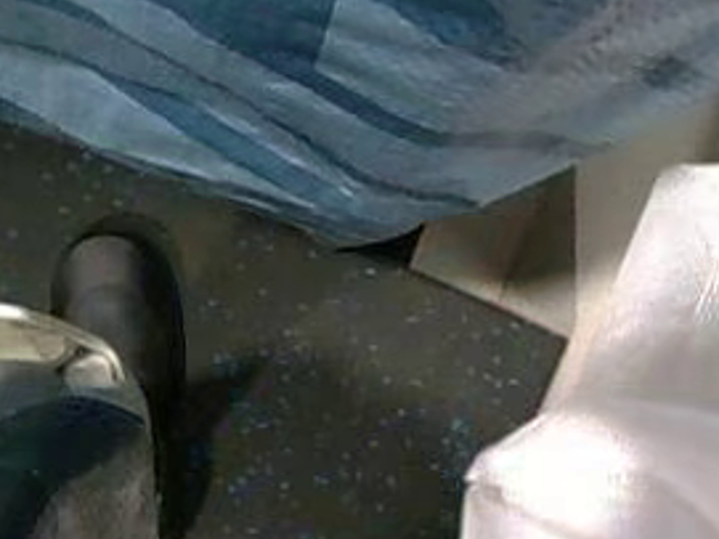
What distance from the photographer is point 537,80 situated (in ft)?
0.68

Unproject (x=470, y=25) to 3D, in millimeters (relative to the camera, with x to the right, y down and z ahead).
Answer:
(18, -40, 179)

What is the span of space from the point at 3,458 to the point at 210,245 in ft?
1.72

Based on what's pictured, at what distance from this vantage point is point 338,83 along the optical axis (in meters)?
0.22

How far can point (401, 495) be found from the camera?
2.032 feet

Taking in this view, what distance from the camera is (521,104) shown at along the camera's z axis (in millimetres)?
223

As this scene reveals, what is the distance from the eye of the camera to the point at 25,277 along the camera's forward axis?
0.59m

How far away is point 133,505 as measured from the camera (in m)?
0.10

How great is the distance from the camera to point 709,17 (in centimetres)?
19.2

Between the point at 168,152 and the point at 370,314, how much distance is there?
29.6cm

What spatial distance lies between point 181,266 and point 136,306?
1.47 inches

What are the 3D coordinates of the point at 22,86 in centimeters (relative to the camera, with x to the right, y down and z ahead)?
(-9.5, -5.1, 30.6)

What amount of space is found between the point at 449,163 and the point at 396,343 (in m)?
0.35

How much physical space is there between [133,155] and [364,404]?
1.006 ft

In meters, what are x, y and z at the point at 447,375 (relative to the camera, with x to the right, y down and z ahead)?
(0.050, 0.061, 0.616)

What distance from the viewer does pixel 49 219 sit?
1.919ft

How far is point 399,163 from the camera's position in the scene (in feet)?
0.88
